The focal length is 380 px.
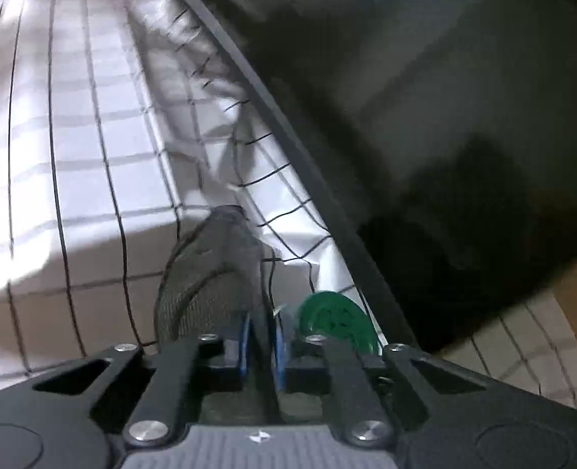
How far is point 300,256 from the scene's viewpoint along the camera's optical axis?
32.4cm

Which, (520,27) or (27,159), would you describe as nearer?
(520,27)

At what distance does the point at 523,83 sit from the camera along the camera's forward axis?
0.536 feet

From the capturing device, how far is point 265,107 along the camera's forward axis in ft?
0.967

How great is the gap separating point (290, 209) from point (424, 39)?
7.72 inches

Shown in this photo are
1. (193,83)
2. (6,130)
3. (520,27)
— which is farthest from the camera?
(193,83)

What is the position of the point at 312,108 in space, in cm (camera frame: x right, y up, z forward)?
(1.8, 9.2, 26.4)

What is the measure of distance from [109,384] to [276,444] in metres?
0.038

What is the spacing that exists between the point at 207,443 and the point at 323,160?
0.752 ft

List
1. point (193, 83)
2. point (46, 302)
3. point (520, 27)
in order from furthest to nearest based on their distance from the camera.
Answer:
point (193, 83), point (46, 302), point (520, 27)

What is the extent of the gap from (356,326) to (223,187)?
0.526 ft

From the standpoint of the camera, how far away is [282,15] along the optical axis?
278 mm

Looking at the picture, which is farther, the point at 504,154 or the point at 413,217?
the point at 413,217

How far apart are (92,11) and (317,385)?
1.431ft

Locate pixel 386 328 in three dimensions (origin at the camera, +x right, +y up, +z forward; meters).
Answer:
(0.062, -0.059, 0.227)

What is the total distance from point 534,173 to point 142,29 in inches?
16.03

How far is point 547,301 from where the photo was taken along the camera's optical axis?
234mm

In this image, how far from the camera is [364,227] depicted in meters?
0.239

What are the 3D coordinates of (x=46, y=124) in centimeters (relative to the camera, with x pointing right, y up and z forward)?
(-18.0, 8.3, 23.2)

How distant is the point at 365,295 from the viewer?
0.237 m

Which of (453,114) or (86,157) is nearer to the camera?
(453,114)

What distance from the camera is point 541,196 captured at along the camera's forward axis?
16.3 centimetres

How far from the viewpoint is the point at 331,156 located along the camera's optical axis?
0.836 feet
